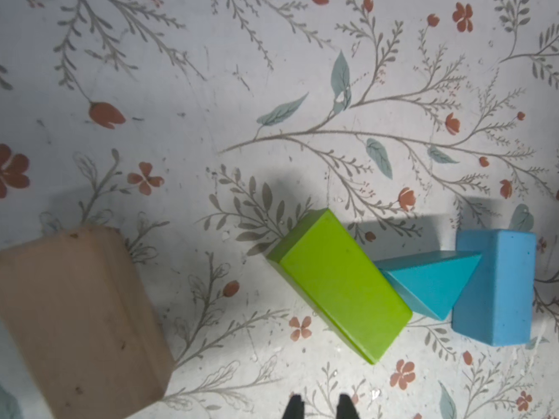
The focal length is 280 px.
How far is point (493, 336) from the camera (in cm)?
14.4
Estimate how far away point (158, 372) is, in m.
0.097
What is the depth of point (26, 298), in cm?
8.2
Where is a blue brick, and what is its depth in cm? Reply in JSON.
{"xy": [493, 305], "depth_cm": 14.4}
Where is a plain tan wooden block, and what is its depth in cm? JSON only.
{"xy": [64, 284], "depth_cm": 8.5}
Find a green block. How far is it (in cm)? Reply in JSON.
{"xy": [319, 260], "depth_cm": 11.1}
